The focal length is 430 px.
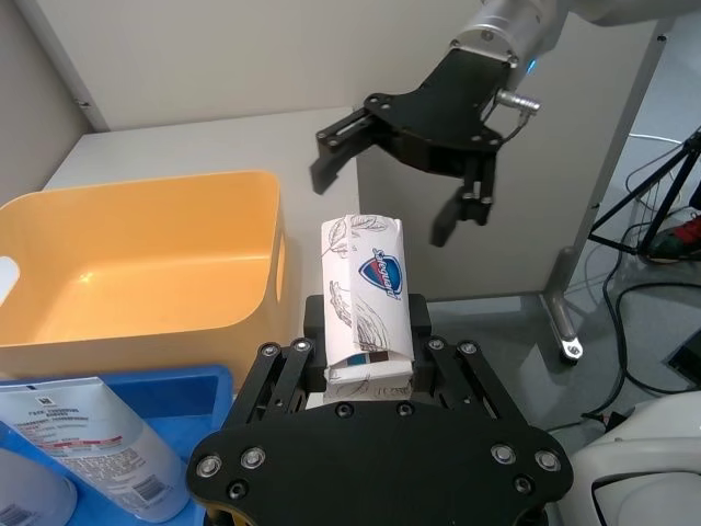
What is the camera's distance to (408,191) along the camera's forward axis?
96.8 cm

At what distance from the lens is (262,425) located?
113mm

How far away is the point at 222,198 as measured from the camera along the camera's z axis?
0.434m

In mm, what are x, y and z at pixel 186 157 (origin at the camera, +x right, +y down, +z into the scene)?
(-259, -170, 684)

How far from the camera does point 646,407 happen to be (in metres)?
0.735

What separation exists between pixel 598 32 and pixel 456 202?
72.4cm

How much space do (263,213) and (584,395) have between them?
1.194 metres

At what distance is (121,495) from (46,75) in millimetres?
681

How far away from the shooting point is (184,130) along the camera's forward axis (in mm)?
746

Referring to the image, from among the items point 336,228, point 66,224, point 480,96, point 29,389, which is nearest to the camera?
point 336,228

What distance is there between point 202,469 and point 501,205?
103.9 cm

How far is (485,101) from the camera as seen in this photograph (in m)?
0.271

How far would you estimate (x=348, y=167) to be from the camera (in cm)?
62.9

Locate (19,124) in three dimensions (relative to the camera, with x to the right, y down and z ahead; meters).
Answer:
(-0.473, -0.200, 0.610)

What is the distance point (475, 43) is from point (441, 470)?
290 mm

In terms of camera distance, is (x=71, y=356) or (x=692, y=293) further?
(x=692, y=293)

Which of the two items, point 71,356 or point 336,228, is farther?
point 71,356

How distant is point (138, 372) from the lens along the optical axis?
0.340 metres

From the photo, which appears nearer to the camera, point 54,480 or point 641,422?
point 54,480

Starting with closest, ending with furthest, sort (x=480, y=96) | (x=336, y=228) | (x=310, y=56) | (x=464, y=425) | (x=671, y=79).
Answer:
(x=464, y=425)
(x=336, y=228)
(x=480, y=96)
(x=310, y=56)
(x=671, y=79)

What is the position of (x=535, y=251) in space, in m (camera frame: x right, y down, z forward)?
(0.516, -0.034, 1.192)

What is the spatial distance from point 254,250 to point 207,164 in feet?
0.817

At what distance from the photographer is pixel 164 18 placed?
63.2cm
